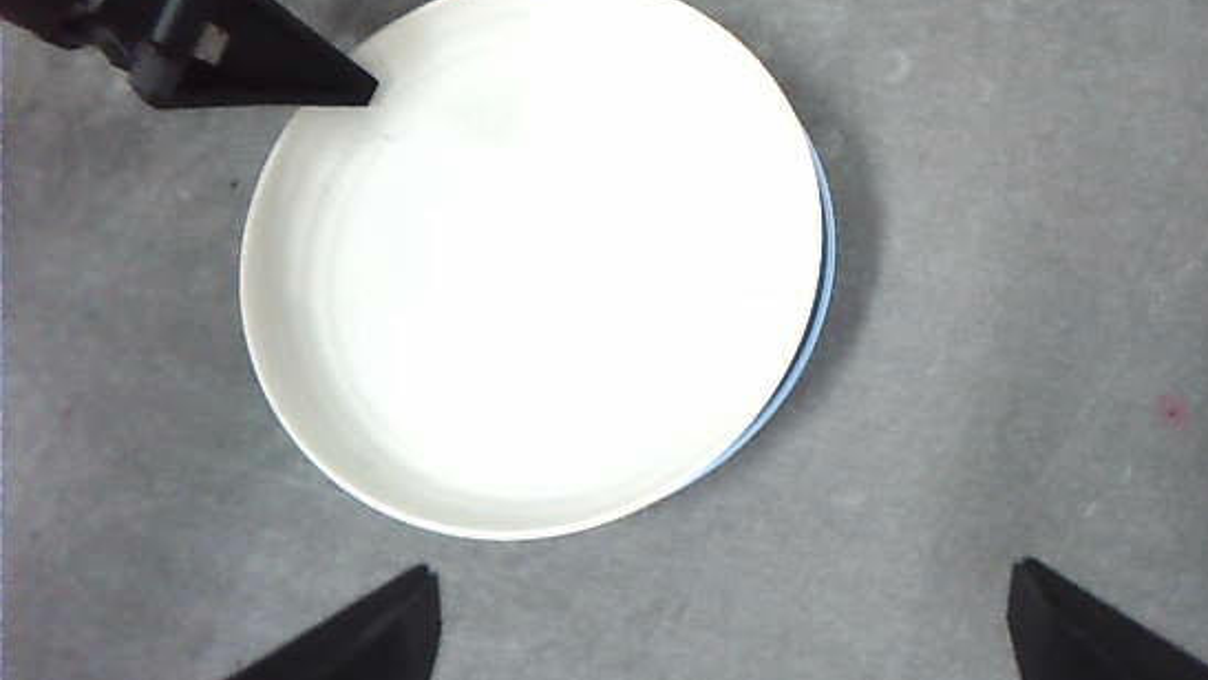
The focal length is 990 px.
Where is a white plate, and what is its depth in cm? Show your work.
Position in the image: (533, 272)
Edge pixels: (324, 469), (744, 49)
Apparent span = √((744 - 324)² + (469 - 49)²) = 594 px
Physical span ≈ 20.5 cm
Distance from the camera = focal length · physical span / apparent span = 990 · 20.5 / 594 = 34.2 cm
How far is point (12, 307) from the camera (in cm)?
40.7
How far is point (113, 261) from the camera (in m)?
0.409
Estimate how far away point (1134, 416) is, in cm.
34.5
